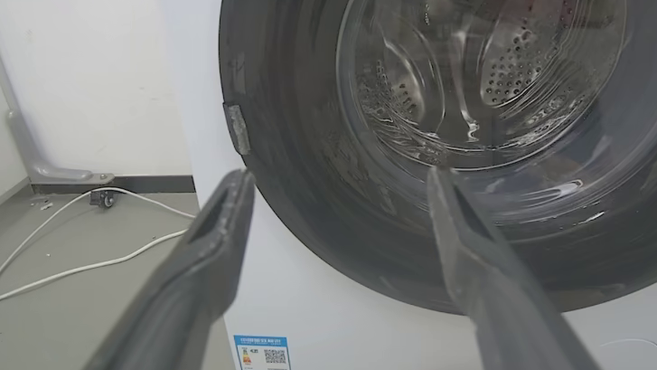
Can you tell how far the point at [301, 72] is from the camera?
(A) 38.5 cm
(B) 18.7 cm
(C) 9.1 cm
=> (A) 38.5 cm
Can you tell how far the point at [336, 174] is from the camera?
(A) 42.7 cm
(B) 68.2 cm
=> (A) 42.7 cm
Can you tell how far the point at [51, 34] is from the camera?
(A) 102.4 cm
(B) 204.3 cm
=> (A) 102.4 cm
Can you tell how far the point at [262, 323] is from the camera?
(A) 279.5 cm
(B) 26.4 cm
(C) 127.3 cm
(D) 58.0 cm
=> (D) 58.0 cm
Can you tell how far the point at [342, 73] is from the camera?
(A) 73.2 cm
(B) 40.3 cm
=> (B) 40.3 cm
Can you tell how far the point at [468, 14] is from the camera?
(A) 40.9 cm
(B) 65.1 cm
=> (A) 40.9 cm
